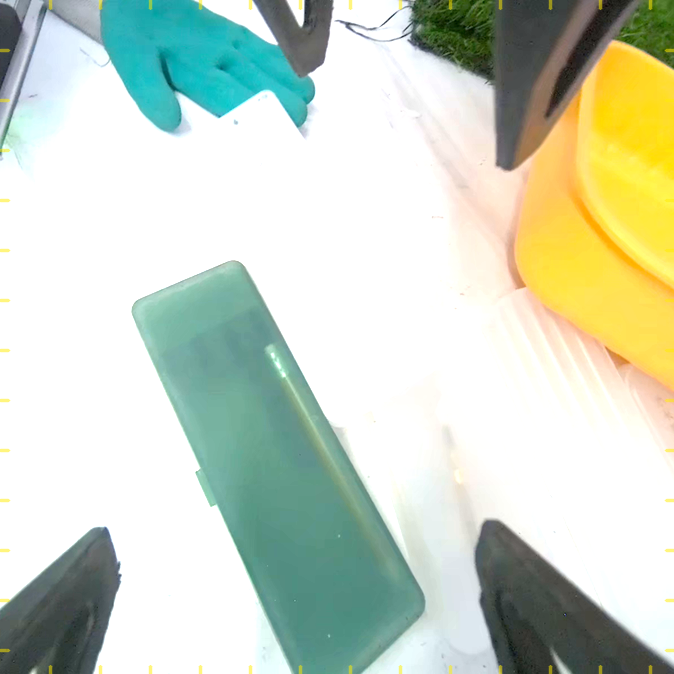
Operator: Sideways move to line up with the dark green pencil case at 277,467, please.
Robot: 0.3 inches to the left
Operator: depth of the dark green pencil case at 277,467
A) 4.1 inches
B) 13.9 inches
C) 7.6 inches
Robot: C
